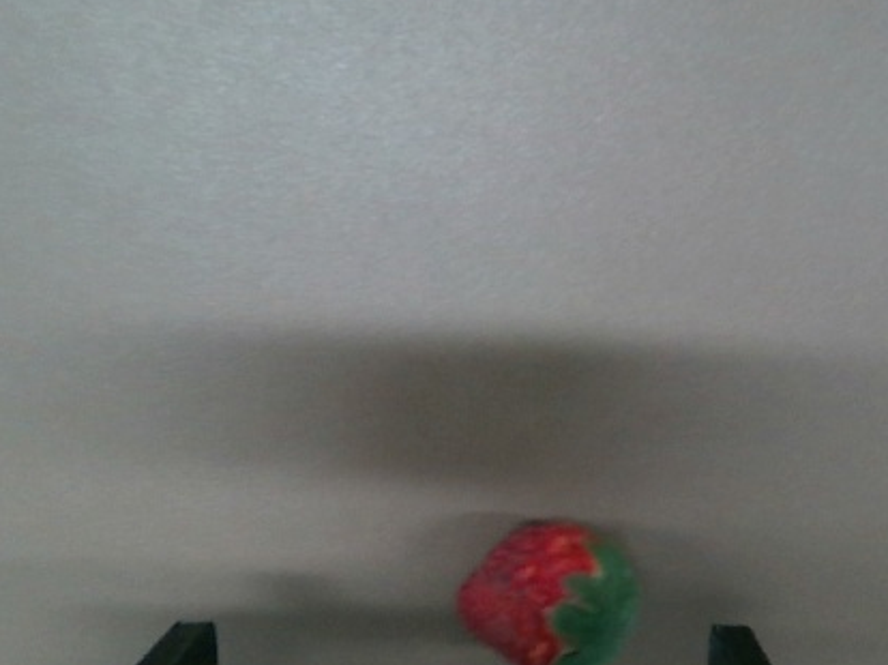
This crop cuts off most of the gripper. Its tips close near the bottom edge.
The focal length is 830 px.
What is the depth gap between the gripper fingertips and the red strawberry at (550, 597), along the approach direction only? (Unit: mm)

approximately 11 mm

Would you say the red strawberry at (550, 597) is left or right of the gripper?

right

